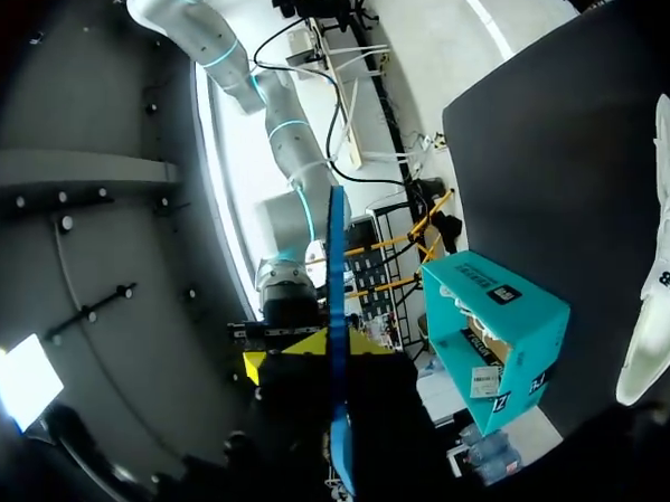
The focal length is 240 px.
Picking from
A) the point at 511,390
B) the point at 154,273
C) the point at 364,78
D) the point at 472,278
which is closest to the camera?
the point at 511,390

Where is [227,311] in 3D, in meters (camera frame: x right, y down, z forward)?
(-1.598, 0.907, 3.179)

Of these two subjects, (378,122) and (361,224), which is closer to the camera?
(361,224)

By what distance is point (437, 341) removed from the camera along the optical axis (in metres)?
0.669

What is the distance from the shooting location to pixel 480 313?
1.103ft

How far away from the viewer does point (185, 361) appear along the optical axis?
7.706 ft

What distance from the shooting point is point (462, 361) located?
0.551 meters

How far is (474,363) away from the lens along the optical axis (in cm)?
52.2

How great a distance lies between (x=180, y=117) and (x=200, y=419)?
425.8 centimetres

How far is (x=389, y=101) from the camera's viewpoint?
273.0 cm

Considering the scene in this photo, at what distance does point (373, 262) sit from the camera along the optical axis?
2.813 meters

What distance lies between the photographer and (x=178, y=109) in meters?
2.480

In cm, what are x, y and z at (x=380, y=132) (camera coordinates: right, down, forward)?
(64.3, -165.7, 296.3)

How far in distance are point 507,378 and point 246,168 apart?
339.3 centimetres

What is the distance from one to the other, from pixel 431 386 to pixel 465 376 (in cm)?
276.3

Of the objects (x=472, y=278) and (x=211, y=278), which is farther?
(x=211, y=278)

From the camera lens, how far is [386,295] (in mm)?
2870

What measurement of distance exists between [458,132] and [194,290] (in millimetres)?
3550

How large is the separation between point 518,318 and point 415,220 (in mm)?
2929

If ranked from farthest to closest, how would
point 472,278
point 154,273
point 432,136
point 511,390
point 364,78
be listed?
point 364,78 > point 154,273 > point 432,136 > point 472,278 > point 511,390

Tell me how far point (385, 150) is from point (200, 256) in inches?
118.67

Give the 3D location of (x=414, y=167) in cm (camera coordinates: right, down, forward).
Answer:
(102.2, -107.5, 277.6)

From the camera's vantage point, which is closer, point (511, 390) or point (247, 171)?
point (511, 390)
